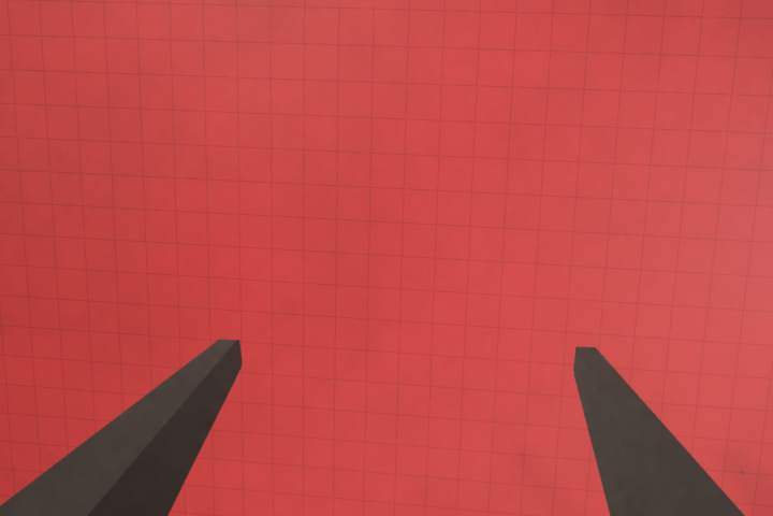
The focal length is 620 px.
> Does aligning the hand with the spot at column 181, row 256 involve moving right?
No
> Shift the hand to face the spot at column 88, row 403: how much over and up or down (millimetres)? No need to be exact.
Left: 149 millimetres / down: 84 millimetres
> Sideways, where's the spot at column 177, row 281 compared to the fingertips (millimetres)? No need to be exact.
Left: 105 millimetres
> Forward gap along the approach axis between gripper tips and the spot at column 181, row 256 (millimetres)? No need to be exact.
110 millimetres
> How far does the arm still need to advance before the fingertips are even with the spot at column 177, row 281 (millimetres)? No need to be exact.
108 millimetres
